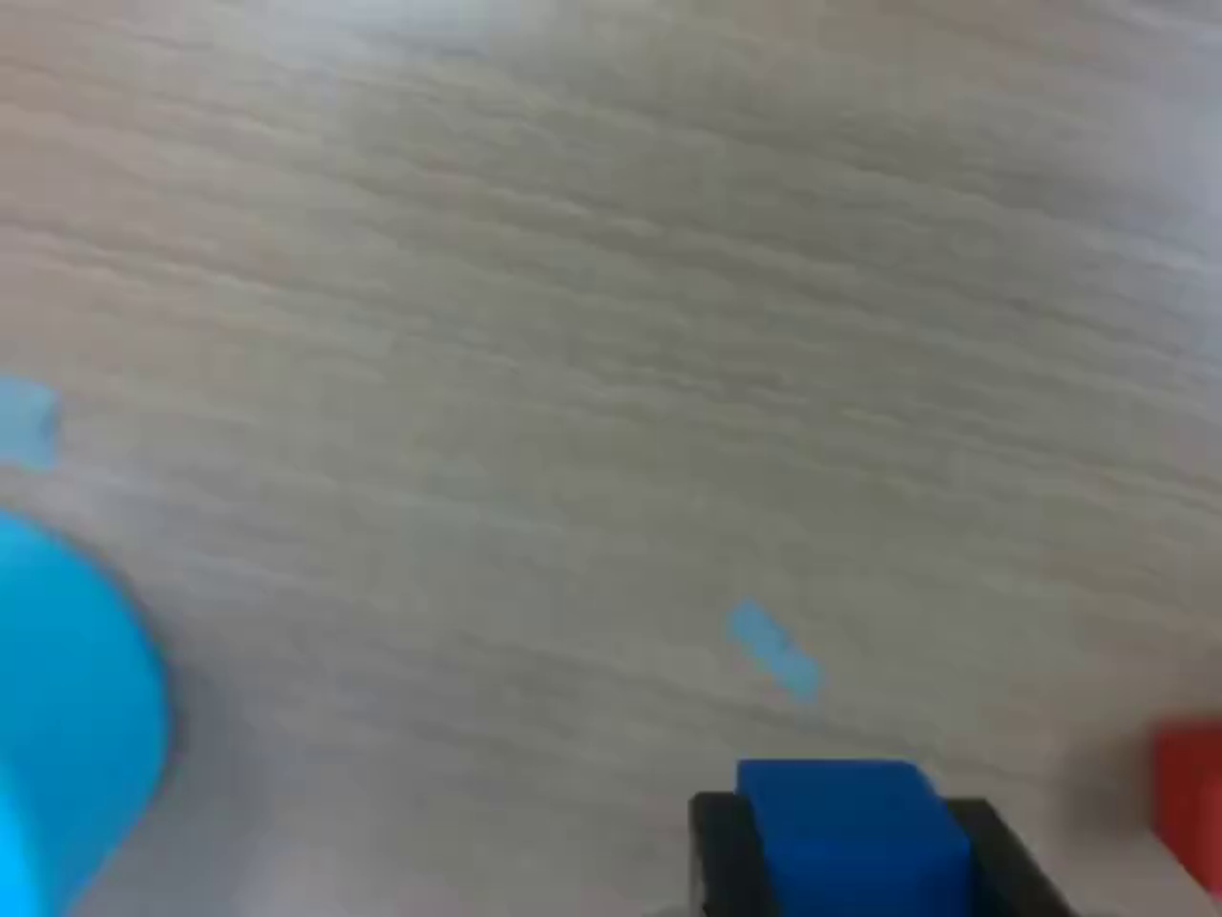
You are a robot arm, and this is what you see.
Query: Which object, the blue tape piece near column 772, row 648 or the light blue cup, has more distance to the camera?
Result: the blue tape piece
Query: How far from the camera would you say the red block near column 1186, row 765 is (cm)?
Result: roughly 22.5 cm
